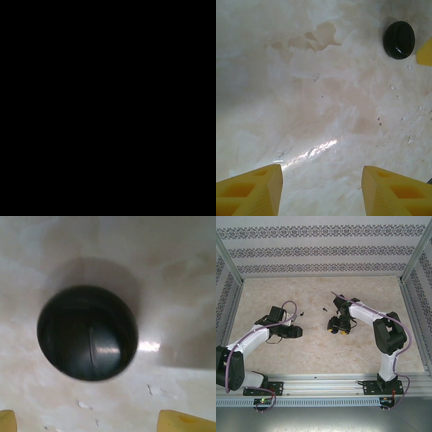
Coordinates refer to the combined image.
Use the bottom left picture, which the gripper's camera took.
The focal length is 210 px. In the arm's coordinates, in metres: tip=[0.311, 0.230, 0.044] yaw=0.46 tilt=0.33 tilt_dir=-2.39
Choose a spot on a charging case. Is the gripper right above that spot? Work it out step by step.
Charging case: at (86, 333)
Where the gripper would land: (105, 372)
Offset right in the picture ~ -0.006 m
Offset up in the picture ~ 0.035 m
Picture right, in the arm's axes = (cos(yaw), sin(yaw)) = (cos(0.46), sin(0.46)) = (0.896, 0.444)
Picture up, in the arm's axes = (-sin(yaw), cos(yaw)) = (-0.444, 0.896)
Move = offset right * picture right + offset up * picture up = -0.006 * (0.896, 0.444) + 0.035 * (-0.444, 0.896) = (-0.021, 0.029) m
New position = tip + move = (0.311, 0.230) + (-0.021, 0.029) = (0.290, 0.259) m
Length of the move = sqrt((-0.021)**2 + 0.029**2) = 0.036 m
Lined up (within 0.02 m)? 0.036 >= 0.02, so no
